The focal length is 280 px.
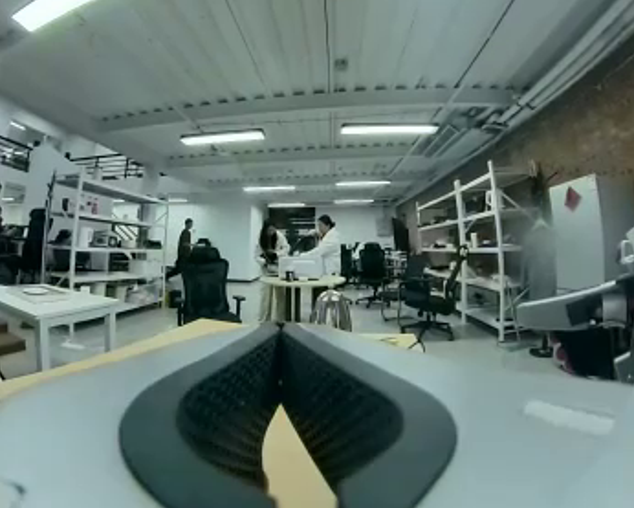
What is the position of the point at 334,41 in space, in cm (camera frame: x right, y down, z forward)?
(20.9, -180.0, 193.6)

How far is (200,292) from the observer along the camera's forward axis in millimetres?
2592

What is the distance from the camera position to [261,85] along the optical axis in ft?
8.373

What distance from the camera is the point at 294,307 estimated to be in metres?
3.299

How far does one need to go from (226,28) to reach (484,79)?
2806mm

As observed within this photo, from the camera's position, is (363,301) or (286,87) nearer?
(286,87)

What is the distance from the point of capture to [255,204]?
17.255 ft

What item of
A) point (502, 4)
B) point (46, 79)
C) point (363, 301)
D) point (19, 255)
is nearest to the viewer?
point (502, 4)

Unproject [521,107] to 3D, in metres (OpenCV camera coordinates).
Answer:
(2.310, -1.459, 2.455)

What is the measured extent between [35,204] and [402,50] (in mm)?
8906

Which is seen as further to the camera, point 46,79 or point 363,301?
point 363,301

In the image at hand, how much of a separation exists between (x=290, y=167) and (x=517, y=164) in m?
3.697

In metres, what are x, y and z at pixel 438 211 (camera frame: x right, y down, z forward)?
(2.283, -0.719, 5.011)

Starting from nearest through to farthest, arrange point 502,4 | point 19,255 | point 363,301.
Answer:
point 502,4, point 19,255, point 363,301

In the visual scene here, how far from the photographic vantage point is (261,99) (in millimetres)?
2814

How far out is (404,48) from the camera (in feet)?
6.730

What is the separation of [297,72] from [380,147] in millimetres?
2553

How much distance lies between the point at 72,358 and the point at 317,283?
251.7 centimetres

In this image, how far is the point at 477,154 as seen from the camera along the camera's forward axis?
419.3cm

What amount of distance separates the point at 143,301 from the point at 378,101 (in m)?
4.198

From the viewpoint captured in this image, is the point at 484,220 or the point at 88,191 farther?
the point at 484,220

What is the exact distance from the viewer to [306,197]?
532.9cm

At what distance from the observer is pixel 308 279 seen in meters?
3.092
